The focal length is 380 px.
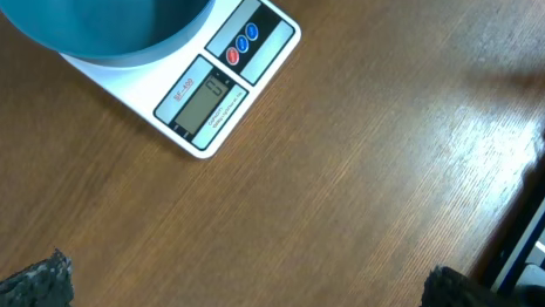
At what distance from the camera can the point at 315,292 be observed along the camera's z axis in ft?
1.10

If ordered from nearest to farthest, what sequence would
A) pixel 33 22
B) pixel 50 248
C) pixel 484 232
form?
pixel 33 22, pixel 50 248, pixel 484 232

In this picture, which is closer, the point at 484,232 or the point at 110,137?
the point at 110,137

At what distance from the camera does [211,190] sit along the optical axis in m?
0.34

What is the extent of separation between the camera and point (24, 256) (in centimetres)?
31.5

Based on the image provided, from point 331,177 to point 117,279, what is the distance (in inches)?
8.14

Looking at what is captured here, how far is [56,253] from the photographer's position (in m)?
0.32

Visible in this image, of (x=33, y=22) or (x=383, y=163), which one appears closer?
(x=33, y=22)

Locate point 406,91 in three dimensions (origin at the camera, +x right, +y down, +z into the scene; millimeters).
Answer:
(127, -59, 368)

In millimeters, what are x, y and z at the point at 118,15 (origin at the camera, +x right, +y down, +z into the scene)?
(-129, -116, 312)

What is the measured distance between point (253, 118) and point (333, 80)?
3.33 inches

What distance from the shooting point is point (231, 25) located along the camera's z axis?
1.108 ft

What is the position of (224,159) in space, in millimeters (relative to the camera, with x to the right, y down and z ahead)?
(-44, 6, 343)

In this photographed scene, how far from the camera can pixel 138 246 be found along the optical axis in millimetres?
325

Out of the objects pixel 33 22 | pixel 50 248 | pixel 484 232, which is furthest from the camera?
pixel 484 232

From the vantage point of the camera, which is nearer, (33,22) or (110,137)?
(33,22)

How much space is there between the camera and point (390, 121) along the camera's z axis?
1.191ft

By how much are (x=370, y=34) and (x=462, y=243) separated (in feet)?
0.70

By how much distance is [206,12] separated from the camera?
0.27m

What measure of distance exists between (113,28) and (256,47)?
12.3 cm

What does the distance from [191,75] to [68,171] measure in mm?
139

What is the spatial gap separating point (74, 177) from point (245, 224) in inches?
6.18

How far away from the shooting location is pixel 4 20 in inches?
13.38
